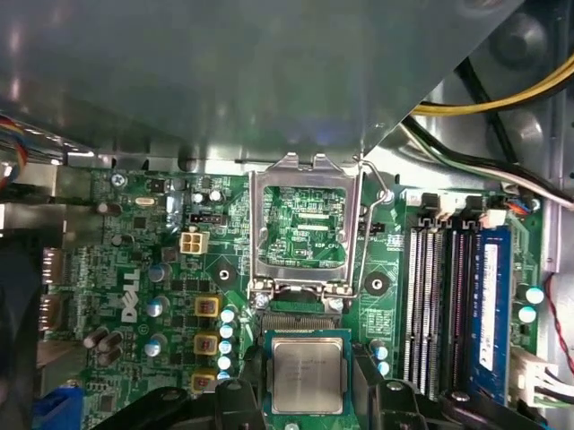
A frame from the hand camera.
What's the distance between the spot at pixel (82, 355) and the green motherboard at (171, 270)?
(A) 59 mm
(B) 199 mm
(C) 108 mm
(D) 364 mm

A

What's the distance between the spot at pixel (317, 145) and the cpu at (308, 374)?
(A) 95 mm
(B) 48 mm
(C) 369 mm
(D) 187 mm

A

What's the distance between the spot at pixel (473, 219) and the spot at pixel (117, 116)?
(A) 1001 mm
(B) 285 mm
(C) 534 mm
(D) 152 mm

D

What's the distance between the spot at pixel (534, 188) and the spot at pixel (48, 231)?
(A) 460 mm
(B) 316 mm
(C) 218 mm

C

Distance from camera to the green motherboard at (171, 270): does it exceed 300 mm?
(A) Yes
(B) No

B

